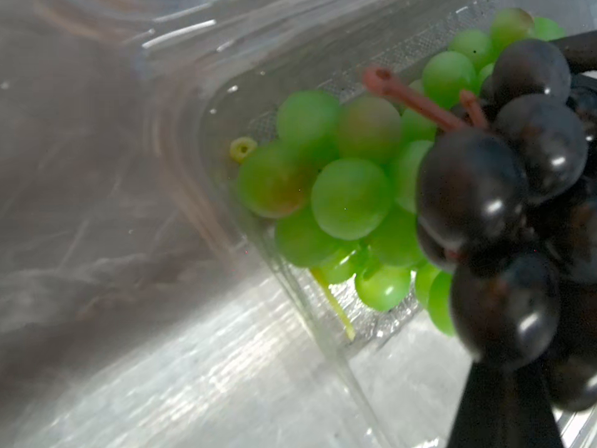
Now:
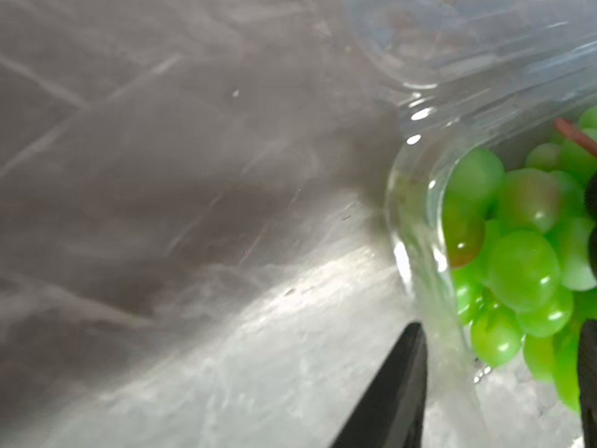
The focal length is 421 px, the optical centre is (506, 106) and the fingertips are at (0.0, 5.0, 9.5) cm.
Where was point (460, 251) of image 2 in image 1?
[279, 197]
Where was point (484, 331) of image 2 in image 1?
[364, 280]
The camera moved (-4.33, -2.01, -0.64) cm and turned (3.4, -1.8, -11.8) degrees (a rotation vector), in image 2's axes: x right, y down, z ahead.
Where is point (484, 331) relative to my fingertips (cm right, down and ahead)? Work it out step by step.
Same point in image 1: (364, 280)
Lens distortion: small
Corrected for the turn = (364, 280) rotated by (-3.4, 1.8, 11.8) degrees = (340, 275)
Parallax in x = 340 - 484 = -144 px
Pixels from centre = 340 - 506 = -166 px
Depth = (focal length · move right - pixels from centre · move ahead) / parallax = (421 · (-4.33) - (-166) · (-0.64)) / (-144) = (-1822.93 - 106.24) / (-144) = -1929.17 / (-144) = 13.4 cm
Right of the camera ≈ -0.7 cm
Down from the camera ≈ 6.7 cm
Offset = (right, down, depth) - fingertips = (-0.7, 6.7, 13.4) - (0.0, 5.0, 9.5) = (-0.7, 1.7, 3.9) cm
Would closing now pinch that exact spot? no
